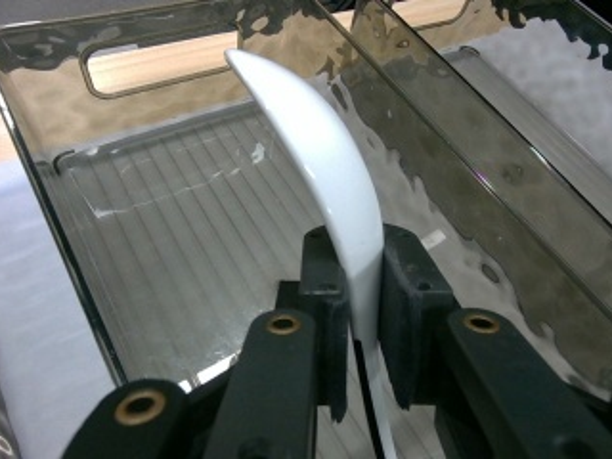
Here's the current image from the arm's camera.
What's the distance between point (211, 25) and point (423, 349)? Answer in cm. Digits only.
21.1
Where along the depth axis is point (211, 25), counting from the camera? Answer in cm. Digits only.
22.4
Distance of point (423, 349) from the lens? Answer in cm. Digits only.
7.5
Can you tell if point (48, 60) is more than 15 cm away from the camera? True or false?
true
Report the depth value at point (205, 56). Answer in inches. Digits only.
9.4
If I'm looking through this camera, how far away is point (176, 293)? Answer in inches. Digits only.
8.0
